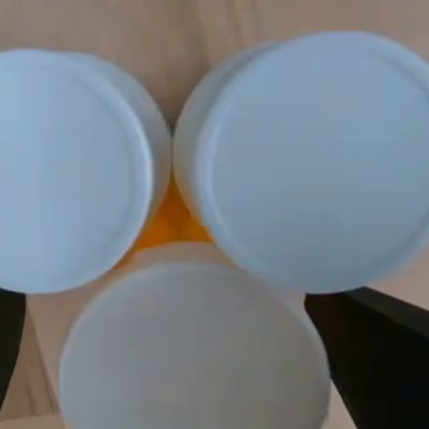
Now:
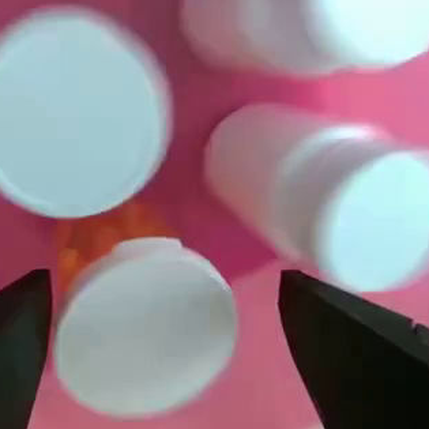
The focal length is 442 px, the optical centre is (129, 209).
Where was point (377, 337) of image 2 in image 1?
on the gripper
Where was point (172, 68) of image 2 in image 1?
out of view
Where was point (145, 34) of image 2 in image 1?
out of view
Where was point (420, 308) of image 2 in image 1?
out of view
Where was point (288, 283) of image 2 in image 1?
on the gripper
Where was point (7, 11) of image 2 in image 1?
out of view
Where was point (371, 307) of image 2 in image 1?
on the gripper
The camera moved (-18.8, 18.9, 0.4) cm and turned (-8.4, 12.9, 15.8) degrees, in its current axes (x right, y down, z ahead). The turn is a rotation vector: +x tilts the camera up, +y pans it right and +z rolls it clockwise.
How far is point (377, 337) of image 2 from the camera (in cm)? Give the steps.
Same point in image 1: it moves with the camera, so can't triangulate
Depth by eye ≈ 7.0 cm
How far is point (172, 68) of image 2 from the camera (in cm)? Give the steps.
Same point in image 1: out of view, so can't triangulate
Depth by eye ≈ 15.0 cm
